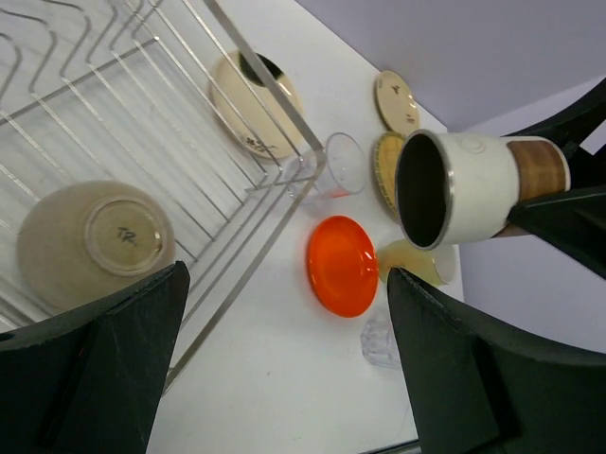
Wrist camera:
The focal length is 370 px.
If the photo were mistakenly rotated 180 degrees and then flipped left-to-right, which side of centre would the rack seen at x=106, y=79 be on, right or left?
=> Left.
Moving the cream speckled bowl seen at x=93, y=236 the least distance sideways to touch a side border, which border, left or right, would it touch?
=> Left.
